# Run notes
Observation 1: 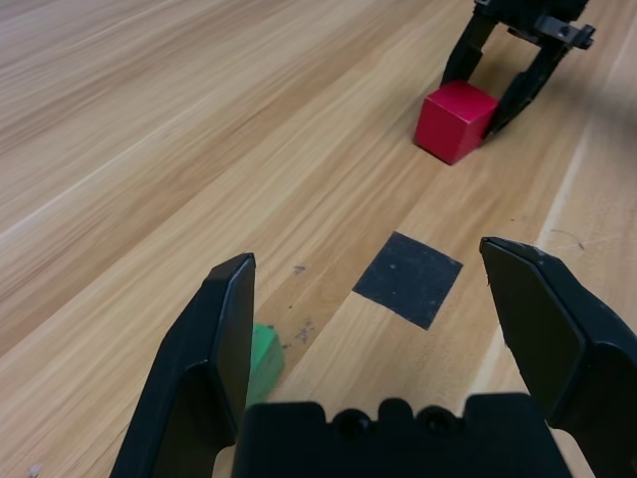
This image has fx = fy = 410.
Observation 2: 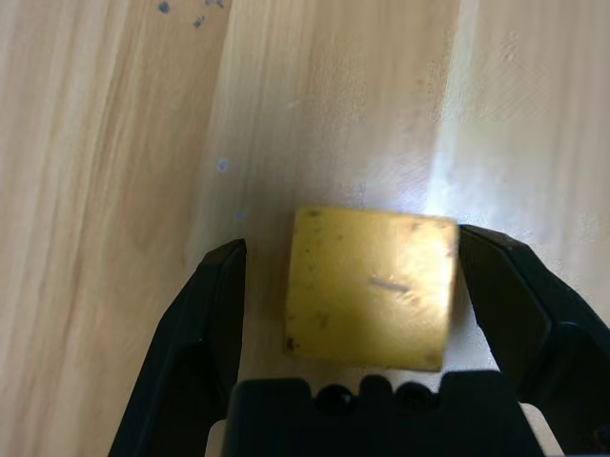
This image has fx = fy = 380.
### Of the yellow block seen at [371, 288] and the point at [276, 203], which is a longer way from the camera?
the point at [276, 203]

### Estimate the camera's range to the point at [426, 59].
13.9 cm

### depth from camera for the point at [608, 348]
6.9 cm

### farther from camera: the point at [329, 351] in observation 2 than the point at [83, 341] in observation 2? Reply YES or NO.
NO

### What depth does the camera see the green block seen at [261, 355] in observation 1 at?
18.2 cm

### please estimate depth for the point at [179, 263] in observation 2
14.4 cm

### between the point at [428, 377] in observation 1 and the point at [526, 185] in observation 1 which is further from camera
the point at [526, 185] in observation 1

